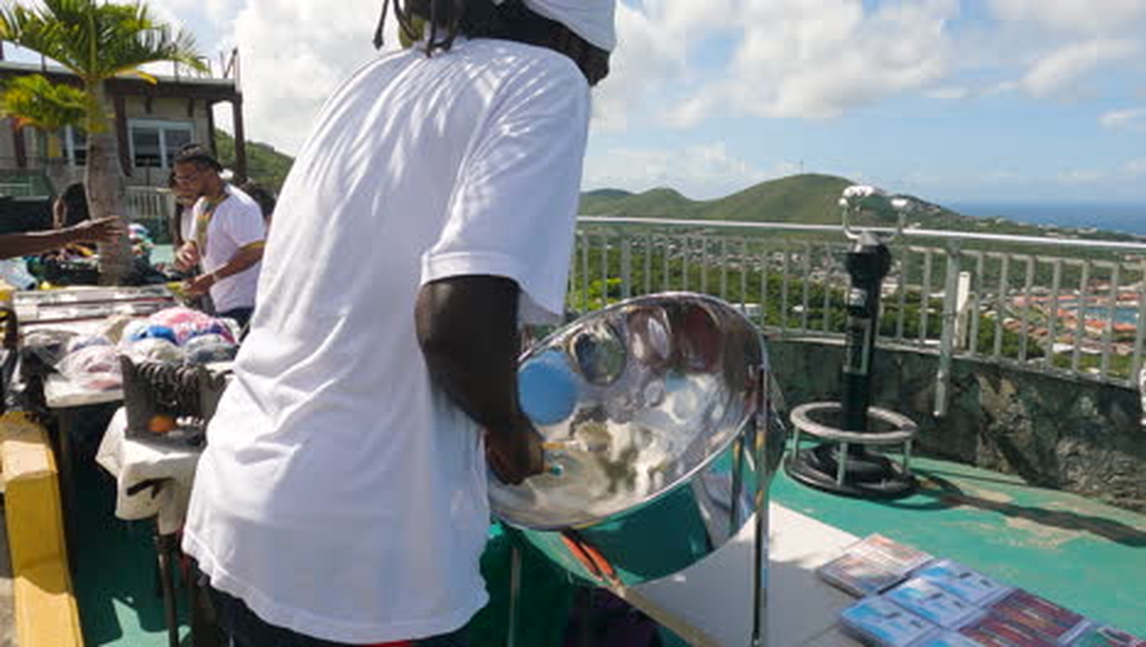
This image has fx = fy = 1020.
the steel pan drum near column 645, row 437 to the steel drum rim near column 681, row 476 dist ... 0.5m
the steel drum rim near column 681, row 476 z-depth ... 1.6m
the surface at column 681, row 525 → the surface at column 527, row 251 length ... 0.6m
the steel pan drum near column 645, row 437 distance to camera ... 2.1m
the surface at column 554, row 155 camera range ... 1.4m
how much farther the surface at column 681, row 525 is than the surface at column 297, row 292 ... 0.2m
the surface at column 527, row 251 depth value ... 1.3m
